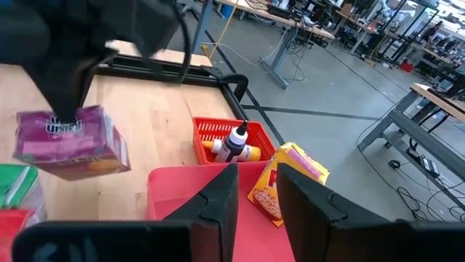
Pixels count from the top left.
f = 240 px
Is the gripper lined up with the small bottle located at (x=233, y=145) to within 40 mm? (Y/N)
N.
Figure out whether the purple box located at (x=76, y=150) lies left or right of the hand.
Left.
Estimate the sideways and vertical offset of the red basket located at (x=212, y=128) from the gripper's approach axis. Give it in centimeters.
Left: 5.2 cm, down: 9.8 cm.
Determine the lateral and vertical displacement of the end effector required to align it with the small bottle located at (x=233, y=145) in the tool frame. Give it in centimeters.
Left: 1.1 cm, down: 9.9 cm.
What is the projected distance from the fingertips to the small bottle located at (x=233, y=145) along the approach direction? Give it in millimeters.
252 mm.
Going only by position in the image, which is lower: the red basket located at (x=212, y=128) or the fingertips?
The fingertips.
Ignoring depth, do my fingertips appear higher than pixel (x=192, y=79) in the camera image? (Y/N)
N.
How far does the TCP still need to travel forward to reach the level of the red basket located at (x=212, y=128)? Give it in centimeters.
33.4 cm.
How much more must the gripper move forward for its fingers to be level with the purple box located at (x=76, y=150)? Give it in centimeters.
10.0 cm.
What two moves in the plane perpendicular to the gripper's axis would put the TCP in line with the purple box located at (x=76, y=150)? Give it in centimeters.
Left: 15.5 cm, down: 3.6 cm.
